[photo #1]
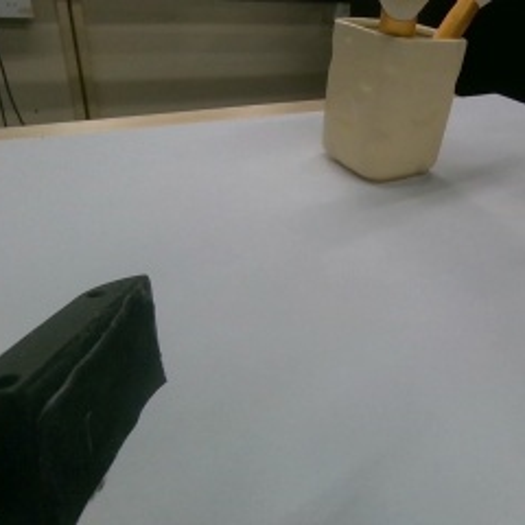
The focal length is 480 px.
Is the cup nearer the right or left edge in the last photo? right
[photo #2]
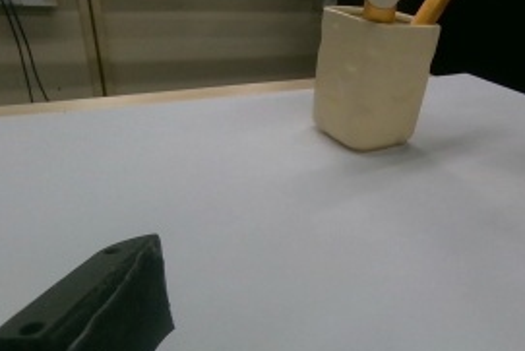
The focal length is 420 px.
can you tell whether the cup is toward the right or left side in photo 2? right
